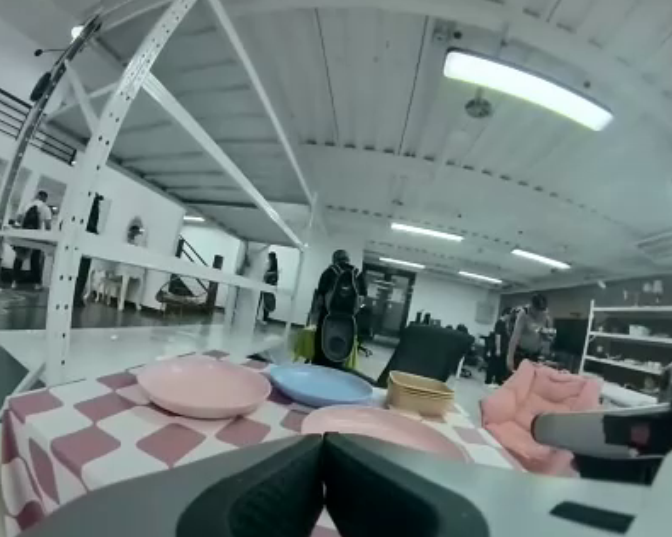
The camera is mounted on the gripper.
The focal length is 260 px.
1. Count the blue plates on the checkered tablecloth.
There is one blue plate.
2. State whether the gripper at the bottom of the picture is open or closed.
The gripper is closed.
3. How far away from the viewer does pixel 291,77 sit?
2.09 m.
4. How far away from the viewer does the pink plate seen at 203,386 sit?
0.43 m.
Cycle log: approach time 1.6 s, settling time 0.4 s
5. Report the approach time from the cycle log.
1.6 s
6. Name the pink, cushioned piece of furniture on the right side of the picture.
A padded chair.
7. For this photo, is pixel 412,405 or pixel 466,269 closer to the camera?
Pixel 412,405.
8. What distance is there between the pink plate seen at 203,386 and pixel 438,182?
3.64 m.
